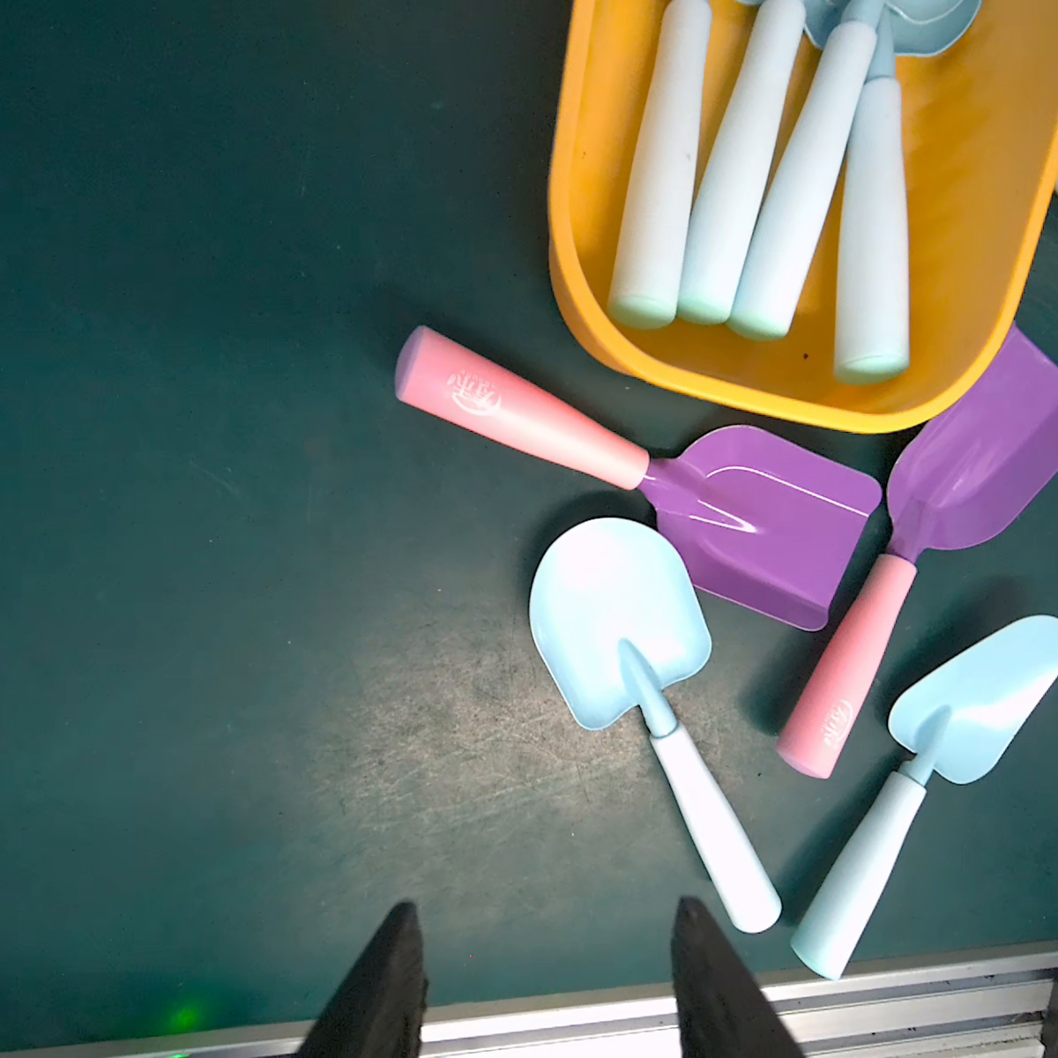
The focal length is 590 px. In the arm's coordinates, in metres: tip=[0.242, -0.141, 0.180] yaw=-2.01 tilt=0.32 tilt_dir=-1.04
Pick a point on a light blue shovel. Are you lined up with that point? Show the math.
Light blue shovel: pixel (614, 607)
Spot straight below the gripper: (478, 594)
Gap right in the image ≈ 0.059 m
Gap up in the image ≈ -0.005 m
Image right, in the arm's axes = (cos(yaw), sin(yaw)) = (cos(-2.01), sin(-2.01)) = (-0.425, -0.905)
Image up, in the arm's axes = (-sin(yaw), cos(yaw)) = (0.905, -0.425)
Move = gap right × image right + gap up × image up = 0.059 × (-0.425, -0.905) + (-0.005) × (0.905, -0.425) = (-0.030, -0.051) m
Goal = tip + move = (0.242, -0.141) + (-0.030, -0.051) = (0.212, -0.192) m
Distance to move = √((-0.030)² + (-0.051)²) = 0.059 m
Lined up (within 0.02 m)? 0.059 ≥ 0.02, so no
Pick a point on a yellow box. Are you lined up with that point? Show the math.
Yellow box: pixel (990, 97)
Spot straight below the gripper: (478, 594)
Gap right in the image ≈ 0.186 m
Gap up in the image ≈ 0.177 m
Image right, in the arm's axes = (cos(yaw), sin(yaw)) = (cos(-2.01), sin(-2.01)) = (-0.425, -0.905)
Image up, in the arm's axes = (-sin(yaw), cos(yaw)) = (0.905, -0.425)
Move = gap right × image right + gap up × image up = 0.186 × (-0.425, -0.905) + 0.177 × (0.905, -0.425) = (0.081, -0.244) m
Goal = tip + move = (0.242, -0.141) + (0.081, -0.244) = (0.323, -0.385) m
Distance to move = √(0.081² + (-0.244)²) = 0.257 m
Lined up (within 0.02 m)? 0.257 ≥ 0.02, so no
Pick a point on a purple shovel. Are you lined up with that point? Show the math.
Purple shovel: pixel (984, 457)
Spot straight below the gripper: (478, 594)
Gap right in the image ≈ 0.239 m
Gap up in the image ≈ 0.054 m
Image right, in the arm's axes = (cos(yaw), sin(yaw)) = (cos(-2.01), sin(-2.01)) = (-0.425, -0.905)
Image up, in the arm's axes = (-sin(yaw), cos(yaw)) = (0.905, -0.425)
Move = gap right × image right + gap up × image up = 0.239 × (-0.425, -0.905) + 0.054 × (0.905, -0.425) = (-0.053, -0.239) m
Goal = tip + move = (0.242, -0.141) + (-0.053, -0.239) = (0.189, -0.380) m
Distance to move = √((-0.053)² + (-0.239)²) = 0.245 m
Lined up (within 0.02 m)? 0.245 ≥ 0.02, so no
